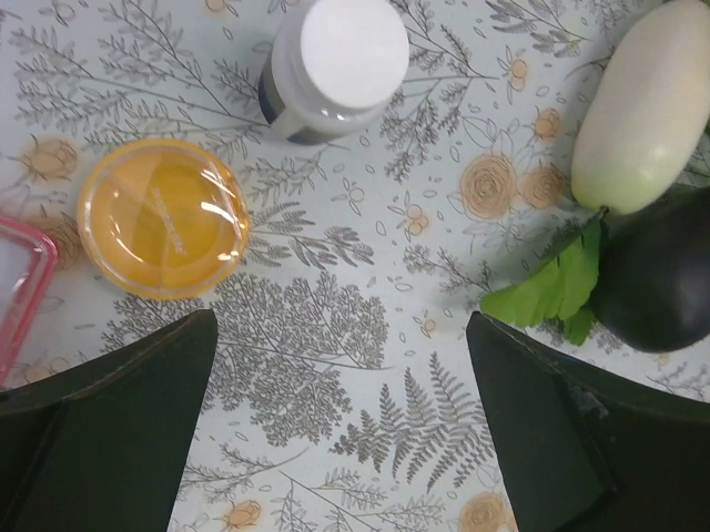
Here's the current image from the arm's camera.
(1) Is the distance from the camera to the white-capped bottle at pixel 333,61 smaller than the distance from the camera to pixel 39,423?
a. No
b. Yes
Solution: a. No
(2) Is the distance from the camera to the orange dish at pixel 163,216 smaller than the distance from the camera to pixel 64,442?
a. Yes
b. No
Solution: b. No
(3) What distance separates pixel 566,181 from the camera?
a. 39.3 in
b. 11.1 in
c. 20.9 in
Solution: b. 11.1 in
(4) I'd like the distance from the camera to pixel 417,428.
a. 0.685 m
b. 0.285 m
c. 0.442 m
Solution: b. 0.285 m
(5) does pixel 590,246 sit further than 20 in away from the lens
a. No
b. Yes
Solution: a. No
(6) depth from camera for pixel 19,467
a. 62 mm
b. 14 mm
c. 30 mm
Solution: a. 62 mm
